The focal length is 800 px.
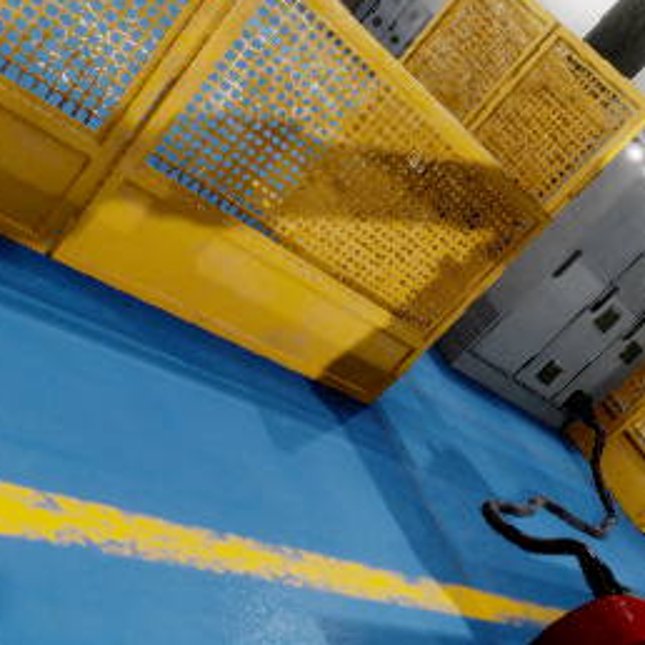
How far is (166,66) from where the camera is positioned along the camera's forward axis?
10.9ft

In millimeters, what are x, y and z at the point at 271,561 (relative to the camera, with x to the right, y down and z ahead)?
(-187, 895, 2937)

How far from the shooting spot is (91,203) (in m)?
3.56

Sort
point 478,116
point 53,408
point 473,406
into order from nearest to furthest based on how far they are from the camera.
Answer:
point 53,408 → point 478,116 → point 473,406

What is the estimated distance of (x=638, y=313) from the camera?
23.6ft

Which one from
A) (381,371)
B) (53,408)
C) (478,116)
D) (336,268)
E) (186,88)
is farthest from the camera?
(478,116)

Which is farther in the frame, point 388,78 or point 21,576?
point 388,78

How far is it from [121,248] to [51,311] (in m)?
0.53

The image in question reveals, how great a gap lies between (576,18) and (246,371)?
24489 mm

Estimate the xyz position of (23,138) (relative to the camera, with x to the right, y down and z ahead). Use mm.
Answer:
(-1045, -615, 3359)

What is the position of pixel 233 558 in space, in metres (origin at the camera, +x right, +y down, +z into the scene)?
(-0.31, 0.84, 2.81)

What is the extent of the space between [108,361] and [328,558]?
1144mm

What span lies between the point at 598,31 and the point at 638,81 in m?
22.0

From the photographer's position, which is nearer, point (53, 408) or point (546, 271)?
point (53, 408)

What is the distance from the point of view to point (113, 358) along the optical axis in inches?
132

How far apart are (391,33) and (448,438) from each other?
19575mm

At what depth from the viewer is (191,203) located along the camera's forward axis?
369 centimetres

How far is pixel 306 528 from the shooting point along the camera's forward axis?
327 cm

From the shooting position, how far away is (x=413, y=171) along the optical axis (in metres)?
3.97

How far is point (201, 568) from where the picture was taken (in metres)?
2.65

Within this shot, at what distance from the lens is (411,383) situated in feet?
18.8

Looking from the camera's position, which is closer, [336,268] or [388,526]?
[388,526]

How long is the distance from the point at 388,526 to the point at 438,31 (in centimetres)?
353
